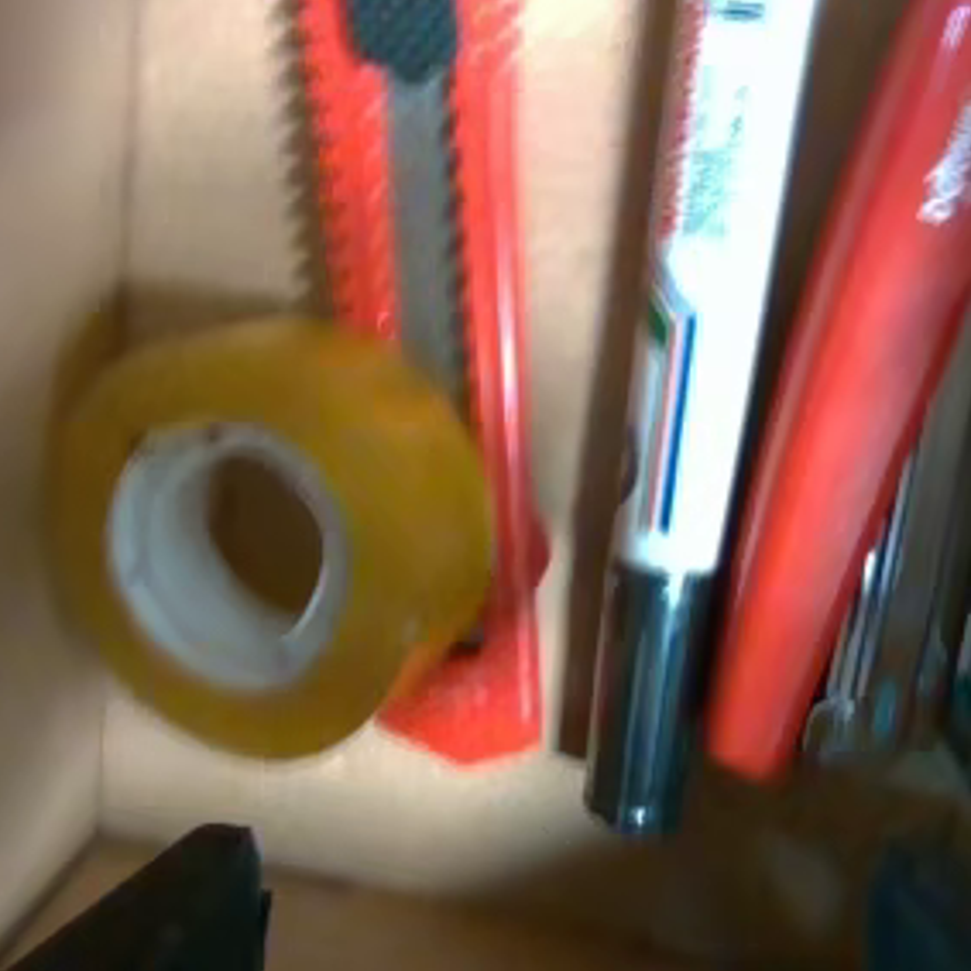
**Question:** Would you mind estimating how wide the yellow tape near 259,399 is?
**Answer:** About 0.057 metres.

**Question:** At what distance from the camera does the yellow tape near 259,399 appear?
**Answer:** About 0.134 metres.

